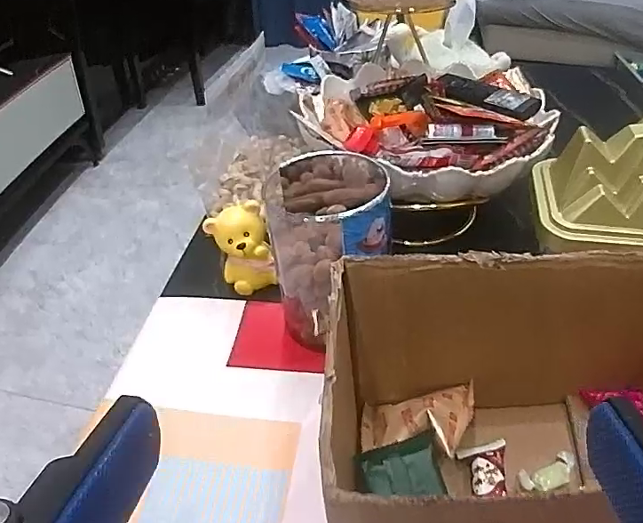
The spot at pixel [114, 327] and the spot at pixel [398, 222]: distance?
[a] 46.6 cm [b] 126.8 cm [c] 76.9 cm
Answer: [c]
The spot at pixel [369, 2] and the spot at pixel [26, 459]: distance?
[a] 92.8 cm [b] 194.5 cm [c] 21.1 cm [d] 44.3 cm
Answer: [a]
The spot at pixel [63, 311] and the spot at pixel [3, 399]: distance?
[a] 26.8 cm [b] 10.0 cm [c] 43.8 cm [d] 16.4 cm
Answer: [a]
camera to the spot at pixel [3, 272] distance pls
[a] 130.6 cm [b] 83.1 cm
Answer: [a]
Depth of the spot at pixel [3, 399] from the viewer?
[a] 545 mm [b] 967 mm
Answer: [b]
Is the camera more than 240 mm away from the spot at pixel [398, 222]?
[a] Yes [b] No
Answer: [a]
